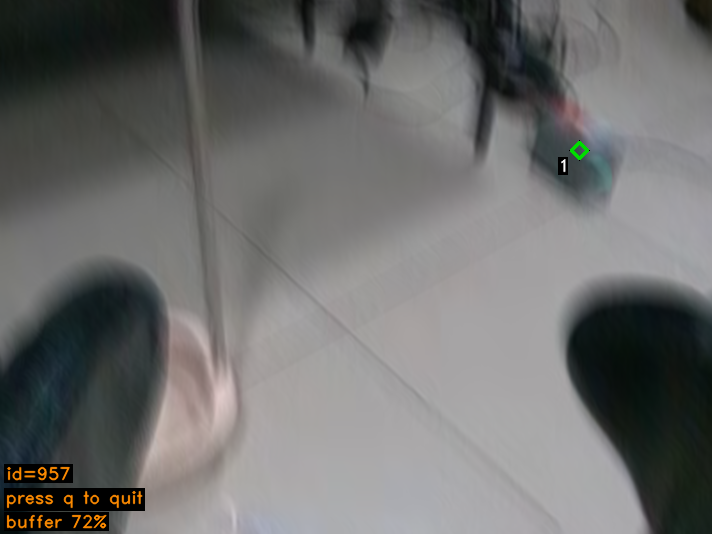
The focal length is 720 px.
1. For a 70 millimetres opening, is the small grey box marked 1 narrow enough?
No
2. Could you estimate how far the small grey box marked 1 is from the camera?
The distance between the lens and the small grey box marked 1 is 1198 millimetres.
